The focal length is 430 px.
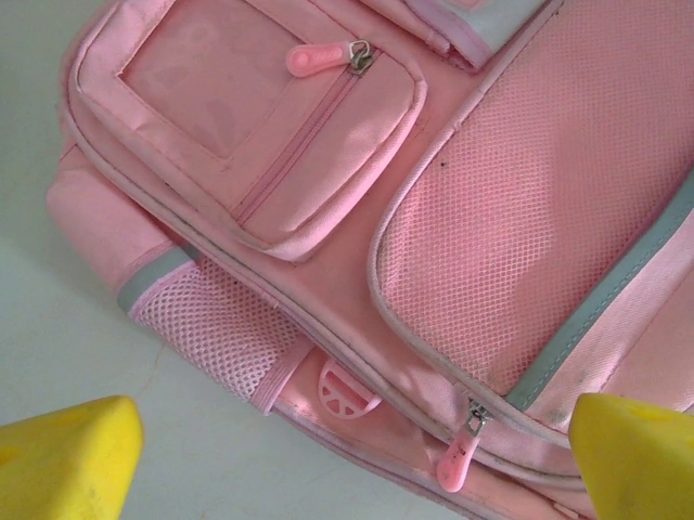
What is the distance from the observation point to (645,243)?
16.9cm

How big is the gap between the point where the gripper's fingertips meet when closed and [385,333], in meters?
0.09

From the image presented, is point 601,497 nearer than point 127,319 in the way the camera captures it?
Yes

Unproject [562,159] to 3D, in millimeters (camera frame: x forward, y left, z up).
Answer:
(183, -93, 43)

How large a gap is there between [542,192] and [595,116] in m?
0.04

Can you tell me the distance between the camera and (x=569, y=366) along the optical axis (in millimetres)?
167

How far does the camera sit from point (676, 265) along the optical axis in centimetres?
16.9

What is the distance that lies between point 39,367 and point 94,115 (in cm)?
14.7

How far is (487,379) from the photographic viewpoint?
16.7 centimetres

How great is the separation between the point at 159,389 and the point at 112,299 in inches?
2.42

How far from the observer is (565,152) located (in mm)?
184

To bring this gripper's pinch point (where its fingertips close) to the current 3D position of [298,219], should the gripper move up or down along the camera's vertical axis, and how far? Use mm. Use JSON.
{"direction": "up", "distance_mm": 52}

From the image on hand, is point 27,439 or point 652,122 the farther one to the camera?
point 652,122

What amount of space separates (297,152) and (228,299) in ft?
0.28

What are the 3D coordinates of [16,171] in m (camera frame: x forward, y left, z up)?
(0.273, 0.214, 0.057)

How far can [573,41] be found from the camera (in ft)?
0.63

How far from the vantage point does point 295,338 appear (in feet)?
0.70

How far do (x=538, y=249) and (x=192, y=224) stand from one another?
155 millimetres

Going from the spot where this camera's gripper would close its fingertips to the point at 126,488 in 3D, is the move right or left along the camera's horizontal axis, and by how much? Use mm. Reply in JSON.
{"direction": "left", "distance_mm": 49}

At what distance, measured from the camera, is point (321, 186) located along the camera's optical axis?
0.597 ft

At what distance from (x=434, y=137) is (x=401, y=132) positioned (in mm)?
17

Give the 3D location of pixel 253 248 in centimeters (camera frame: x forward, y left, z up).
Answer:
(19.3, 4.3, 0.5)

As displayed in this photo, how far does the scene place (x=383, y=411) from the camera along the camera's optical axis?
20.0cm

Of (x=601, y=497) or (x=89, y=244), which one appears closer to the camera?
(x=601, y=497)

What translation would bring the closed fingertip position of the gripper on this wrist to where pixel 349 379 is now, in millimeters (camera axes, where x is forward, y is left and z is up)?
(110, 1, -23)
